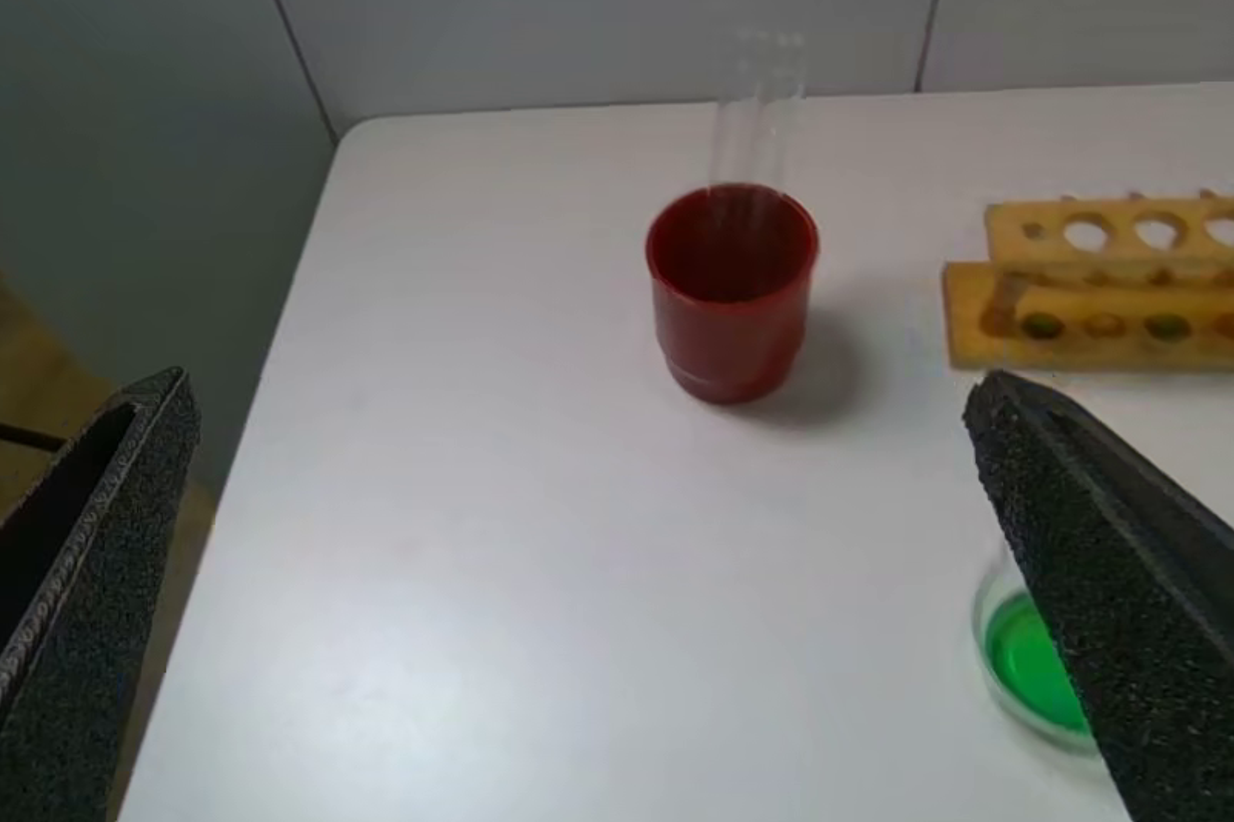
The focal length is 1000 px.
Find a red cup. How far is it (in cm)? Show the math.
Pixel: (733, 240)
Edge pixels: (732, 185), (732, 402)
Size in the image = 402 - 185 = 217 px
Real size ~ 11.1 cm
Distance = focal length * real size / size in the image = 1000 * 11.1 / 217 = 51.2 cm
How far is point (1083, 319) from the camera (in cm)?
51.1
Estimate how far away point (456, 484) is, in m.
0.539
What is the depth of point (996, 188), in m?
0.582
